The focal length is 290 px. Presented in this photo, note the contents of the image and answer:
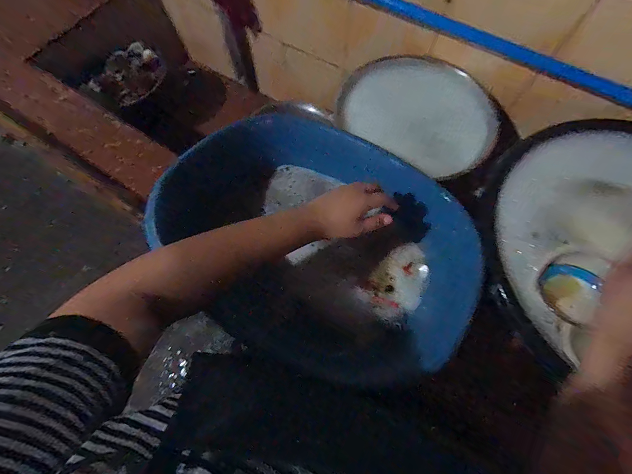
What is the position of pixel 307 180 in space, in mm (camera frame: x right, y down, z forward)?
(-17, -112, 571)

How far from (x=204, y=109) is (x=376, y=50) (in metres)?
0.746

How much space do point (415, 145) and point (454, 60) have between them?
0.729 ft

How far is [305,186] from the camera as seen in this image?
56.9 cm

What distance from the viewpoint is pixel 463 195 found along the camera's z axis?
0.474 m

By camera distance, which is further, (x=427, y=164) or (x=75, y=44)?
(x=75, y=44)

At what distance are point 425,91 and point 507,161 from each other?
23.4 cm

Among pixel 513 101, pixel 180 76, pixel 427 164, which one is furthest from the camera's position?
pixel 180 76

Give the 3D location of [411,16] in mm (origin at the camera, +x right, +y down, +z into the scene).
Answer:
(192, -441, 571)

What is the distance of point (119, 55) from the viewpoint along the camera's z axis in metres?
0.849

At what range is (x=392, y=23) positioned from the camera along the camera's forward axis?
79.8 cm

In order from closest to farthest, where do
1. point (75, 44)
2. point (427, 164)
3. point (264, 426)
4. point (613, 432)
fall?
point (613, 432)
point (264, 426)
point (427, 164)
point (75, 44)

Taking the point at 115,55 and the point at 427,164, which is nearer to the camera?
the point at 427,164

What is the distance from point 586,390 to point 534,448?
0.083m

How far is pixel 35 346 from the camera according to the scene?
198 millimetres

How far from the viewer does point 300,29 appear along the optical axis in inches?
32.05

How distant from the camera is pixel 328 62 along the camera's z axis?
882 mm

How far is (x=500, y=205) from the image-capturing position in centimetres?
44.2

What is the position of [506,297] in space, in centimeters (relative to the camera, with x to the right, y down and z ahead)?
(26.5, 8.4, 39.7)

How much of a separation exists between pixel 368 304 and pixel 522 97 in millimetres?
529

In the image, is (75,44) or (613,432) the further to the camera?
(75,44)

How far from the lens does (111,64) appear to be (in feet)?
2.765

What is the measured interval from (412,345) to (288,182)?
0.364 metres
